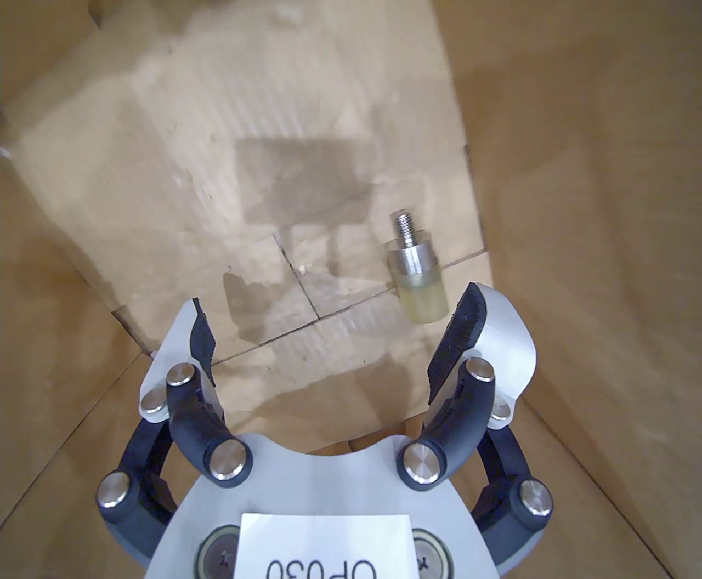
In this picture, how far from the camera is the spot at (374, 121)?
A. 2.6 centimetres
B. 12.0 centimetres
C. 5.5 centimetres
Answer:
B. 12.0 centimetres
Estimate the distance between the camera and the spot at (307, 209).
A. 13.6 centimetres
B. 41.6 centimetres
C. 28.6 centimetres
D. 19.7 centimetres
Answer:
A. 13.6 centimetres
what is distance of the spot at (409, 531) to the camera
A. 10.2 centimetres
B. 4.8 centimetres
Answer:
B. 4.8 centimetres
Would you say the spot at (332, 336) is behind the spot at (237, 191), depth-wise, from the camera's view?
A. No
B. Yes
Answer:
B. Yes
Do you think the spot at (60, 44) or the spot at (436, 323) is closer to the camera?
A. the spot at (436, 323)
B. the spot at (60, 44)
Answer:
B. the spot at (60, 44)
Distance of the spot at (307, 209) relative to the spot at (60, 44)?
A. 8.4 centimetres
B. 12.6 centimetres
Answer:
B. 12.6 centimetres
